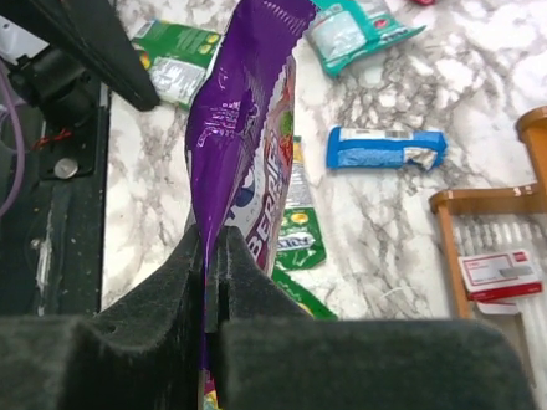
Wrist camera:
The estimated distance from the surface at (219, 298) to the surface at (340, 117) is 21.4 in.
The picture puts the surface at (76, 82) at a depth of 22.7 in.
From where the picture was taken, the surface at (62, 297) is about 20.5 in away.
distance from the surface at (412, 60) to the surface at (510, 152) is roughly 6.8 in
